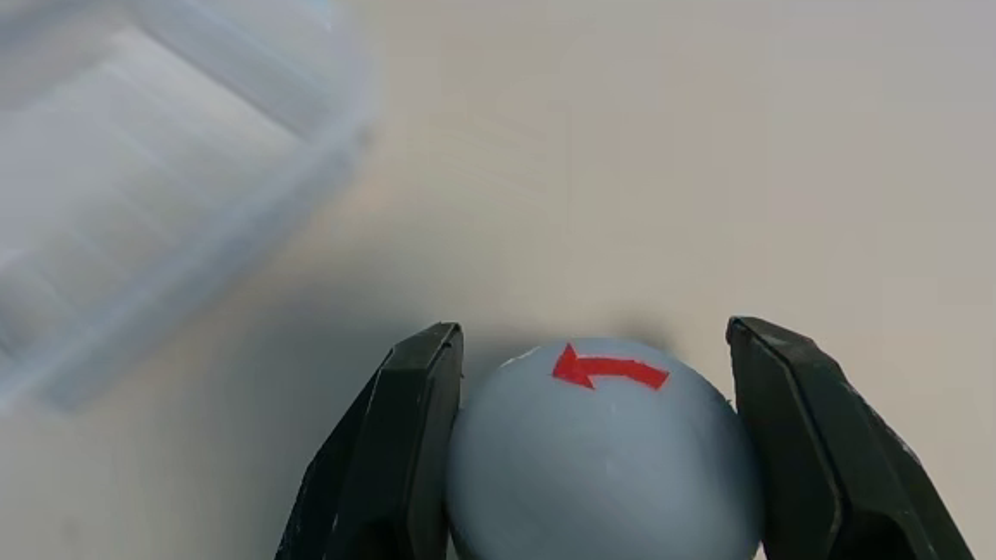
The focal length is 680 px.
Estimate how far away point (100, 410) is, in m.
0.14
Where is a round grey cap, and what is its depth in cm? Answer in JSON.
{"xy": [603, 467], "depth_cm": 9.9}
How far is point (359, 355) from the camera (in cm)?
15.0
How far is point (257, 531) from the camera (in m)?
0.13
